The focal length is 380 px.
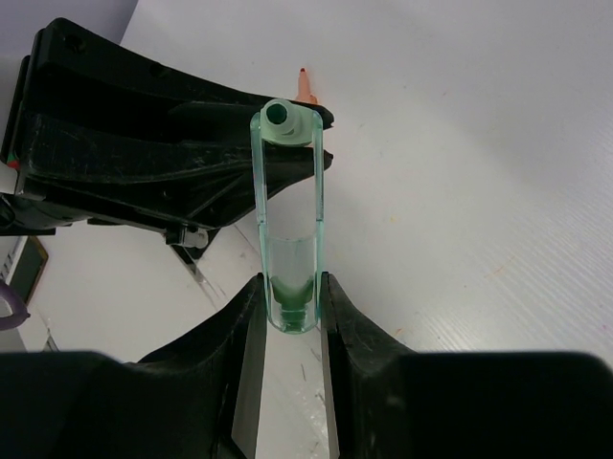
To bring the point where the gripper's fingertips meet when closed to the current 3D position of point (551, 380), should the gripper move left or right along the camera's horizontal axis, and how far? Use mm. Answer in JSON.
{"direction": "right", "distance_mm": 27}

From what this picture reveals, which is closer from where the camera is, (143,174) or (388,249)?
(143,174)

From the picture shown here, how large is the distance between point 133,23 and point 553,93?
57.9 cm

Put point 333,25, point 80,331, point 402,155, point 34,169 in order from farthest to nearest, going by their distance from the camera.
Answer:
1. point 80,331
2. point 333,25
3. point 402,155
4. point 34,169

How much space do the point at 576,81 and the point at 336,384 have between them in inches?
13.47

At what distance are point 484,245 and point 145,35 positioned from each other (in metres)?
0.550

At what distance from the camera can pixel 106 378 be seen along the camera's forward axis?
3.3cm

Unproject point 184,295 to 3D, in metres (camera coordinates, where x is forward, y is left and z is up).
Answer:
(0.528, 0.173, -0.089)

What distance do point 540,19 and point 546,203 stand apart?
143mm

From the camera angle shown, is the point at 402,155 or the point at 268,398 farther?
the point at 402,155

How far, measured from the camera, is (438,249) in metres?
0.340

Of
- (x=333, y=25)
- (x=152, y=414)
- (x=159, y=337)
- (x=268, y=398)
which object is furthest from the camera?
(x=159, y=337)

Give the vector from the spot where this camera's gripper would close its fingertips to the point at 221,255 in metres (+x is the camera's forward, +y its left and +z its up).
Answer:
(0.334, 0.105, -0.011)

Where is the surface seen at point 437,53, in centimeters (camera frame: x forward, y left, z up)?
(33.4, -11.5, 16.0)

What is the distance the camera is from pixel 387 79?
360mm

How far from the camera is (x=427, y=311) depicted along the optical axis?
0.347 meters

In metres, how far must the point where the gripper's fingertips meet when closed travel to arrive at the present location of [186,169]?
0.068

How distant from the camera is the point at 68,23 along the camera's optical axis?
0.503 ft

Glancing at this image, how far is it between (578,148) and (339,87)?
21.8cm

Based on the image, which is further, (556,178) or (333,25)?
(333,25)

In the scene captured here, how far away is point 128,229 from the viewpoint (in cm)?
59.4

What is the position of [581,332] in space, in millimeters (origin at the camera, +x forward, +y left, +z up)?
(285, -208, -76)

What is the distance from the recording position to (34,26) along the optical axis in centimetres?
53.8

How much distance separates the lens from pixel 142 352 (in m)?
0.584

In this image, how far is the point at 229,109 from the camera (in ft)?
0.566

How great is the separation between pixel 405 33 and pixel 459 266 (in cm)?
21.9

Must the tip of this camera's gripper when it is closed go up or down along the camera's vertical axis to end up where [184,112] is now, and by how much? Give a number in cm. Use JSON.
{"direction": "up", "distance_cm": 7.3}
